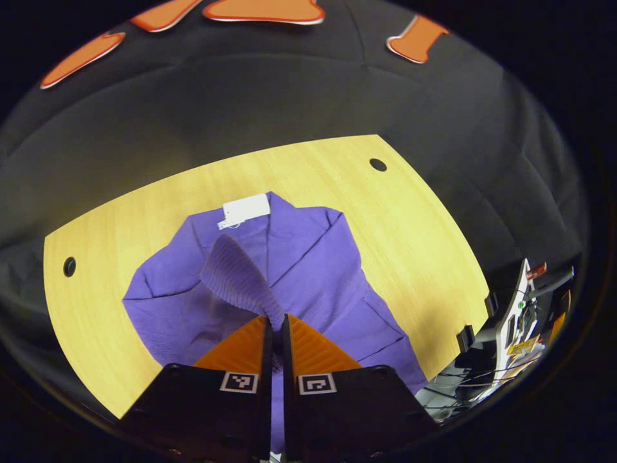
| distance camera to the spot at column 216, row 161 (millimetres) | 445 |
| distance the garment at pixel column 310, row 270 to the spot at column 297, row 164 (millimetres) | 299 |
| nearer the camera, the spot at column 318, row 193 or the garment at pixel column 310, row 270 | garment at pixel column 310, row 270 |
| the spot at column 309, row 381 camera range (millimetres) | 60 |
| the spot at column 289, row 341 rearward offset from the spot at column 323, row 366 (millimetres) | 24 |
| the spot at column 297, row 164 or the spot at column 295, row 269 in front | spot at column 295, row 269 |
